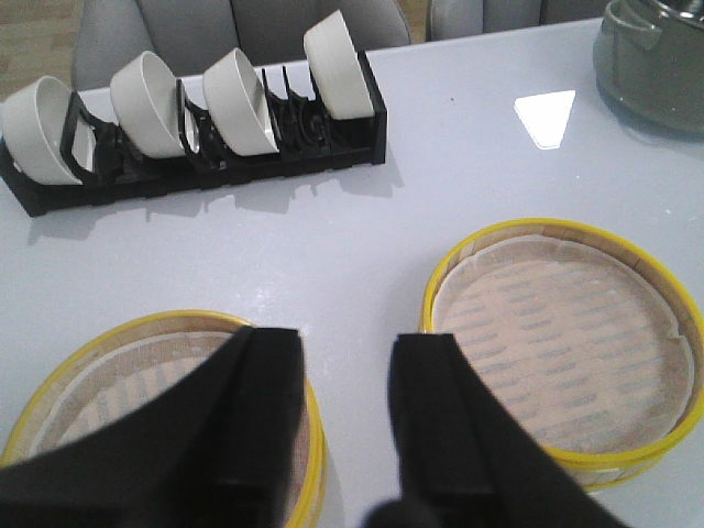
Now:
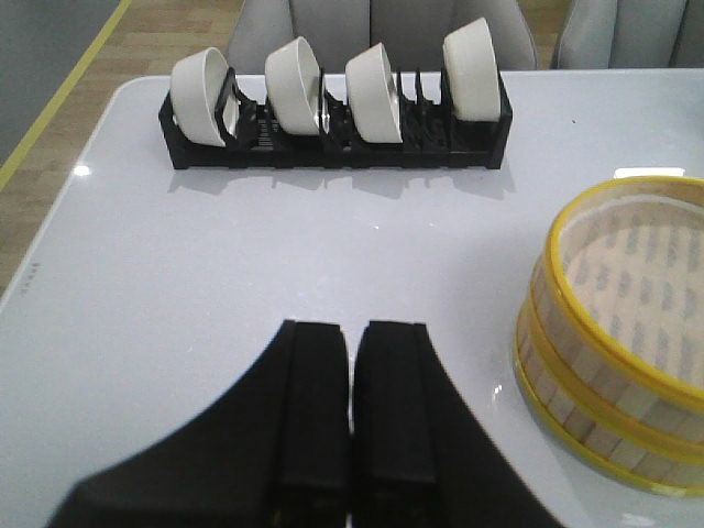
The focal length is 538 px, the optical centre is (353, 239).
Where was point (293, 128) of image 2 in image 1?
[155, 152]
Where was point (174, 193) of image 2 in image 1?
[35, 245]
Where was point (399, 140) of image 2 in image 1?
[275, 149]
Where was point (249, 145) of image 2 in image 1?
[111, 176]
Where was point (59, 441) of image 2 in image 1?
out of view
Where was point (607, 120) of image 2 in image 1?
[484, 92]
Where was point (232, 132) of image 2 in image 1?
[89, 165]
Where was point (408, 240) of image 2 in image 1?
[300, 258]
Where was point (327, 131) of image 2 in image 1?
[196, 149]
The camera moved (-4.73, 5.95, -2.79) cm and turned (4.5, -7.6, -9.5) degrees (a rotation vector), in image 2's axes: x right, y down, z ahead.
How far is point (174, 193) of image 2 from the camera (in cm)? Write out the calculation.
In image 1: (35, 245)
Lens distortion: small
Without the rotation = (35, 245) rotated by (-4.5, 7.6, 9.5) degrees = (124, 242)
Disparity in x = 124 - 174 = -50 px
Pixels from centre = 124 - 353 = -229 px
Depth = (focal length * move right - pixels from centre * move ahead) / disparity = (538 * (-4.73) - (-229) * (-2.79)) / (-50) = (-2544.74 - 638.91) / (-50) = -3183.65 / (-50) = 63.7 cm
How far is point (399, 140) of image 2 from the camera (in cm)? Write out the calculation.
In image 1: (275, 149)
Lens distortion: small
Without the rotation = (275, 149) rotated by (-4.5, 7.6, 9.5) degrees = (359, 187)
Disparity in y = 187 - 140 = 47 px
Pixels from centre = 187 - 239 = -52 px
Depth = (focal length * move down - pixels from centre * move ahead) / disparity = (538 * 5.95 - (-52) * (-2.79)) / 47 = (3201.1 - 145.08) / 47 = 3056.02 / 47 = 65.0 cm
